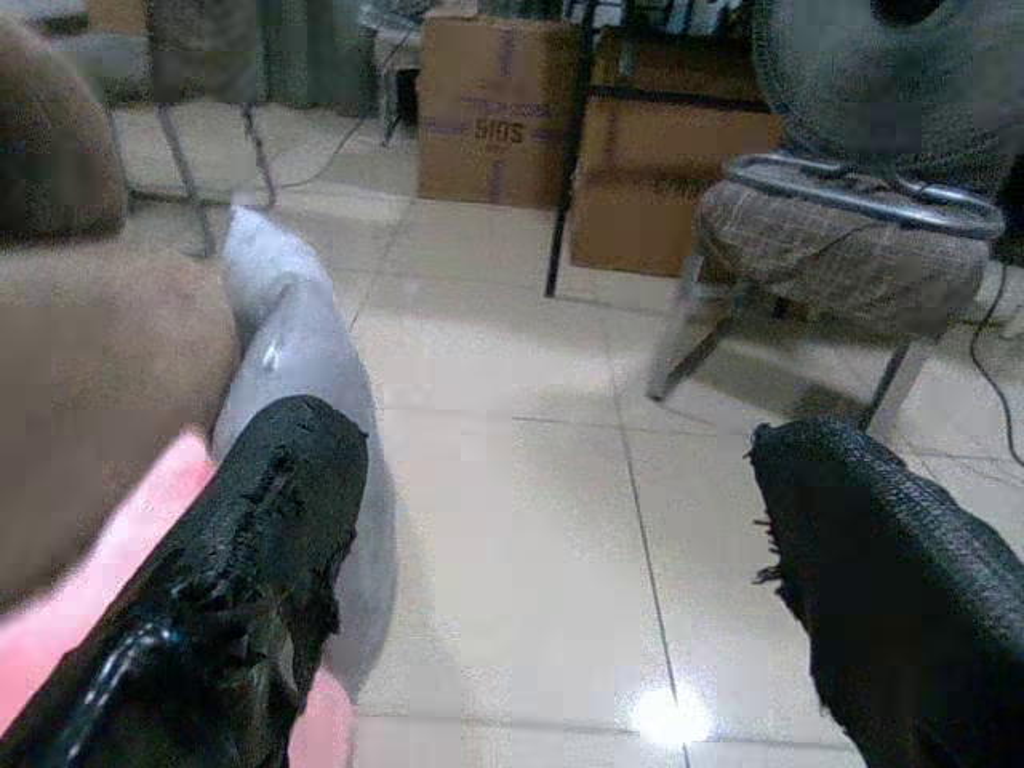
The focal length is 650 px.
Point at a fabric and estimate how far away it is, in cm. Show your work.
Location: (887, 276)
Endpoints: (824, 309), (847, 211)
Apparent size = sqrt((847 - 824)^2 + (309 - 211)^2) = 101 px
Real size: about 14.3 cm
Depth = focal length * real size / apparent size = 650 * 14.3 / 101 = 92.0 cm
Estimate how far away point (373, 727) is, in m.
0.703
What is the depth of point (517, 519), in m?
0.961
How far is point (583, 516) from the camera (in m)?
0.973
